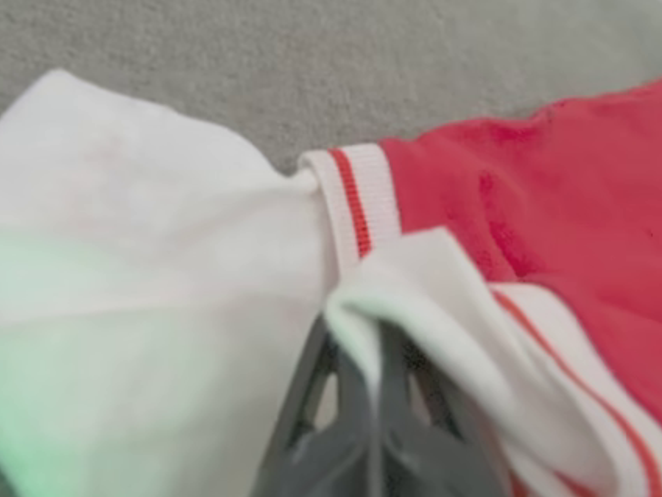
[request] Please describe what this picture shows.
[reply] A close view of red and white fabric with striped ribbed trim lying on a grey surface, with a dark gripper at the bottom by a fold of the white cloth.
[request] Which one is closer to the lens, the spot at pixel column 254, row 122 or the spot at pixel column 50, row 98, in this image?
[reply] The spot at pixel column 50, row 98.
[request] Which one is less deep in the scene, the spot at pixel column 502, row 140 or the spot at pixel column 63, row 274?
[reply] The spot at pixel column 63, row 274.
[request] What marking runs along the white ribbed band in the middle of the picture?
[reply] A red stripe runs along the white ribbed band.
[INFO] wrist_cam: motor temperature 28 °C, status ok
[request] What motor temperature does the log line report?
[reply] The log line reports a motor temperature of 28 °C.
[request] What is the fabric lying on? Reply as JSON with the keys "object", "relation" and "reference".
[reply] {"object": "fabric", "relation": "on", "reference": "grey surface"}
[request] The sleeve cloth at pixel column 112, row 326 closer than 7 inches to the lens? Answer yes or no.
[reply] Yes.
